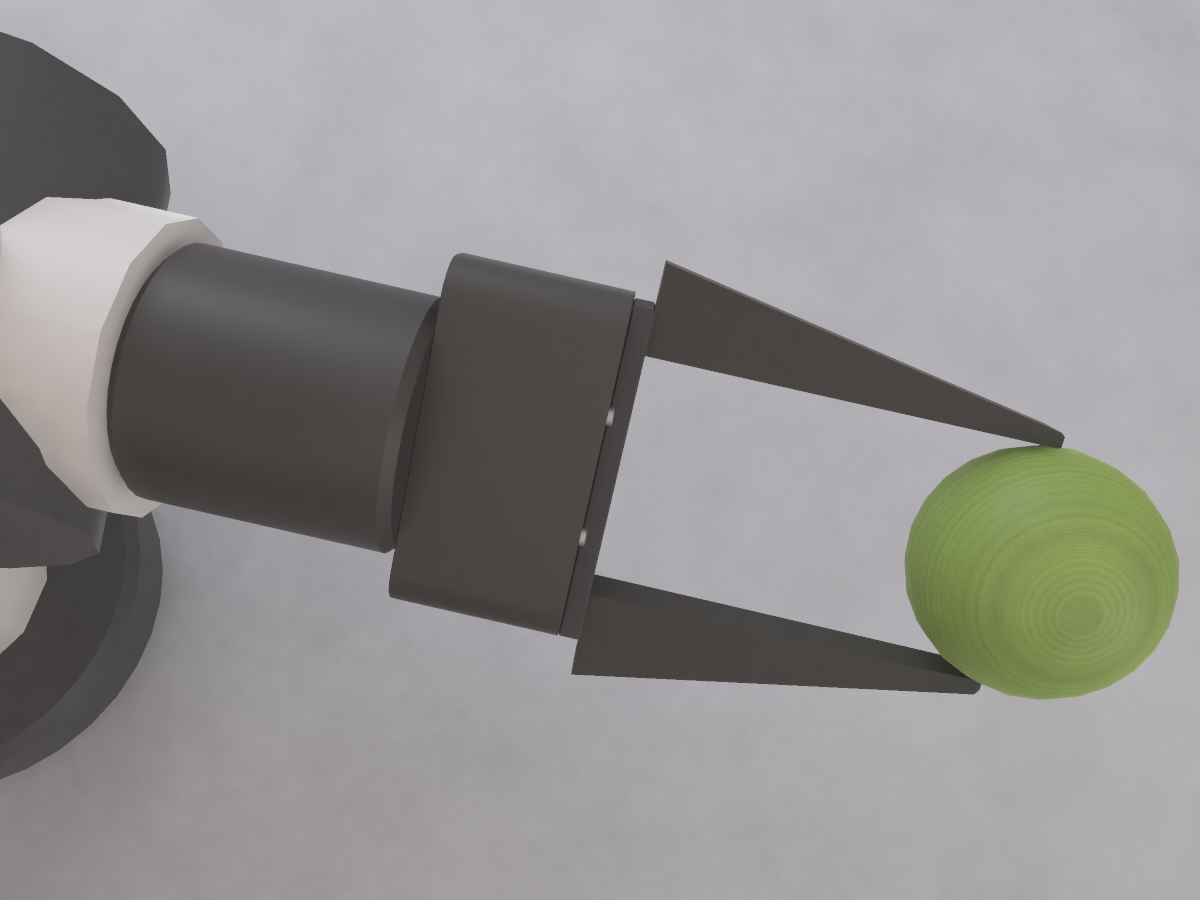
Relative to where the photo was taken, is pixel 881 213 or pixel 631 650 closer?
pixel 631 650

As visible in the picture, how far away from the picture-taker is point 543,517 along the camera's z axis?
0.889 ft

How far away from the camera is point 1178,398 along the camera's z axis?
472 millimetres

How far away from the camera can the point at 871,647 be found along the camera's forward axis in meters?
0.291

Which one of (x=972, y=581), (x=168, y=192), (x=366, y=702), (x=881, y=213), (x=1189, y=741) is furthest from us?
(x=881, y=213)

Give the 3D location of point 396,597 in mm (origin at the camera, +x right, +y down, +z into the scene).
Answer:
(-56, 41, 283)

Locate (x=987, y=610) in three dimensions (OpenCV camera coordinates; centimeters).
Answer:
(9.6, 4.0, 25.4)

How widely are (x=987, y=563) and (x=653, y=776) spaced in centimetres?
18.7

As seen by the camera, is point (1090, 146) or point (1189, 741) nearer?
point (1189, 741)

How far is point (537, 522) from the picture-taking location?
0.271 m

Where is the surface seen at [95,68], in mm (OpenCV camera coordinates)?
(-231, -175, 468)

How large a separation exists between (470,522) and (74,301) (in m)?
0.110

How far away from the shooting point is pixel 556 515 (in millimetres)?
271

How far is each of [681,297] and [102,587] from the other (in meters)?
0.237

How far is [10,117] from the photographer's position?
0.257 metres

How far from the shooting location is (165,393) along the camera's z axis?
9.74 inches

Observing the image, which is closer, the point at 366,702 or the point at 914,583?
the point at 914,583

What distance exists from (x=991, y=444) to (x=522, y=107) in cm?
26.7

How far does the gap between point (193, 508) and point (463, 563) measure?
0.073 meters

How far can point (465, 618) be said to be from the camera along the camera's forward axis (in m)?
0.405

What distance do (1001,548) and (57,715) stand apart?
12.08 inches

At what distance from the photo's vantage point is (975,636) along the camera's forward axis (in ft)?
0.849

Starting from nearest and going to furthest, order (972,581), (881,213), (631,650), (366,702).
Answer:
1. (972,581)
2. (631,650)
3. (366,702)
4. (881,213)
